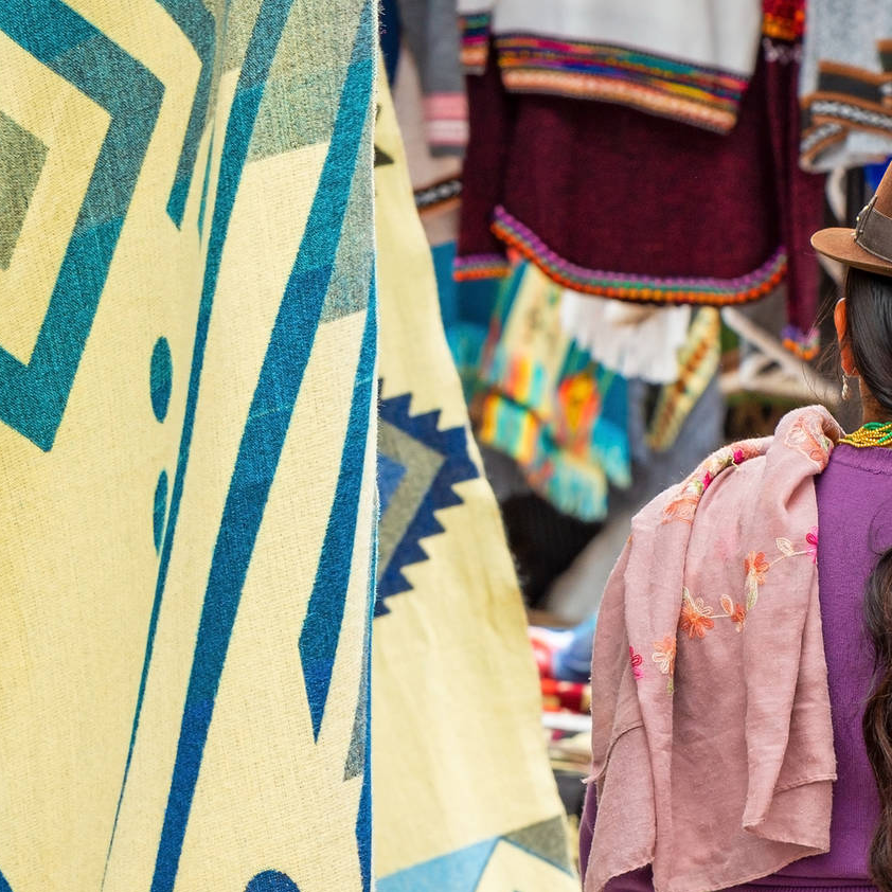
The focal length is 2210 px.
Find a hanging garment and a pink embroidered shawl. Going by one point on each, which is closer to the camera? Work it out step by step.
Hanging garment: pixel (644, 196), depth ~ 290.8 cm
Pink embroidered shawl: pixel (765, 662), depth ~ 172.4 cm
Compare the depths: 172.4 < 290.8
Answer: pink embroidered shawl
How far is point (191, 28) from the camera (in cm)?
133.2
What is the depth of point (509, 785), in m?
1.570
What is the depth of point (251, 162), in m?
1.268
